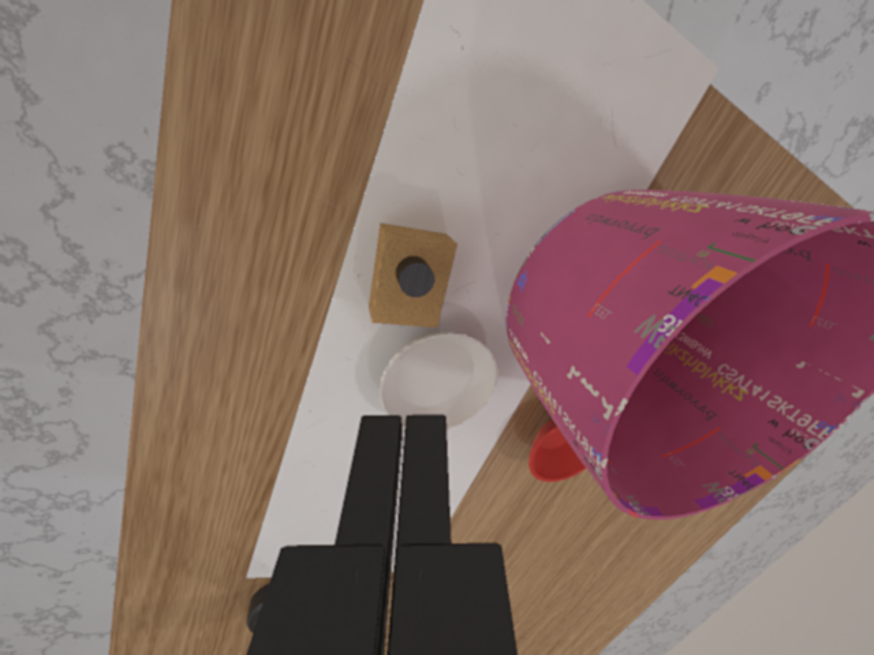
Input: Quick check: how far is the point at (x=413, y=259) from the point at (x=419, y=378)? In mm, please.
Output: 121 mm
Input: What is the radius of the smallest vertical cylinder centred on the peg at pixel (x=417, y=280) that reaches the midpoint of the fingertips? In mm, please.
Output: 28 mm
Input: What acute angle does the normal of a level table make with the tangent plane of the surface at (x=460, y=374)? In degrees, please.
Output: 90°
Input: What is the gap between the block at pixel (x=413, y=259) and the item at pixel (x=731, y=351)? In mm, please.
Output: 61 mm
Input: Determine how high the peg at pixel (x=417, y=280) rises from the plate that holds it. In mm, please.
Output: 15 mm
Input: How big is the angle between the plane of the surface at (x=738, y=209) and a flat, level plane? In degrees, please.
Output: 88°
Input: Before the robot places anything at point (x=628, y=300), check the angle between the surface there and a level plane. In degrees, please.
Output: 88°
